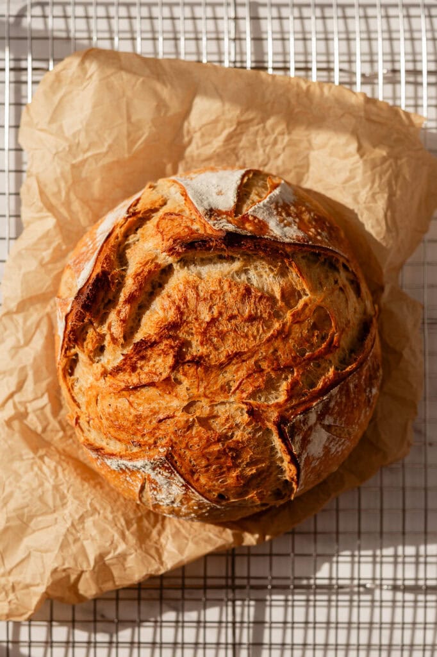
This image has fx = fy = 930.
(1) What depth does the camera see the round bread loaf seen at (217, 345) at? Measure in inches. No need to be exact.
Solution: ~22in.
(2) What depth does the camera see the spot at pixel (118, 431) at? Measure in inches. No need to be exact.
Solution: ~23in.
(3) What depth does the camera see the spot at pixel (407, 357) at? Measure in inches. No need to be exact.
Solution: ~26in.
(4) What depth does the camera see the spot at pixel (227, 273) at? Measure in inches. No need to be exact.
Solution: ~22in.
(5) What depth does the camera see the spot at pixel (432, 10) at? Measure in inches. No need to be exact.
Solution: ~28in.
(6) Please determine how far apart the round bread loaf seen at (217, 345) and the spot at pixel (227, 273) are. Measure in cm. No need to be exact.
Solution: ~4cm.
